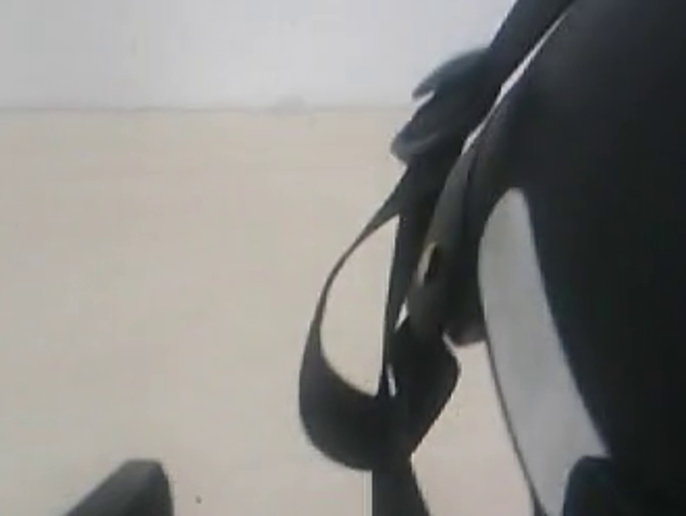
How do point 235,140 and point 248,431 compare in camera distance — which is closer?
point 248,431

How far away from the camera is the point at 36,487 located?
1.528 feet

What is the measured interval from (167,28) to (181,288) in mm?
169

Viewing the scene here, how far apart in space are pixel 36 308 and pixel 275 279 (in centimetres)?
13.4

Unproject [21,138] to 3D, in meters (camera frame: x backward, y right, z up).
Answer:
(-0.635, -0.195, 0.072)

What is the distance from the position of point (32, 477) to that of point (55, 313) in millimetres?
102

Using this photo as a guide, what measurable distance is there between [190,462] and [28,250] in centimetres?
16.2

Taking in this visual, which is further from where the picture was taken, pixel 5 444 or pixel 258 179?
pixel 258 179

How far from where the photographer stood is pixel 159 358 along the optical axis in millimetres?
536

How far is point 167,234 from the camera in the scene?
605 mm

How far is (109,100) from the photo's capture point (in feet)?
2.181

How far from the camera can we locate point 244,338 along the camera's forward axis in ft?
1.839

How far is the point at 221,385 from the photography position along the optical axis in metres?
0.532

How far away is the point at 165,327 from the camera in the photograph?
0.552 m

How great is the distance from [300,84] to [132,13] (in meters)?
0.128

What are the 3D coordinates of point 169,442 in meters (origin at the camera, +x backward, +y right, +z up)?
(-0.500, -0.085, -0.090)

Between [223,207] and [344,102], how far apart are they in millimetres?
143

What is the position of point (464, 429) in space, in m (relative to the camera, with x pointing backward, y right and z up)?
(-0.548, 0.066, -0.093)

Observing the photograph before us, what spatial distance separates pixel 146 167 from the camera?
644 millimetres

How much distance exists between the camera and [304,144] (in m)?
0.700

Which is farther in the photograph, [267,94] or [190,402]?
[267,94]
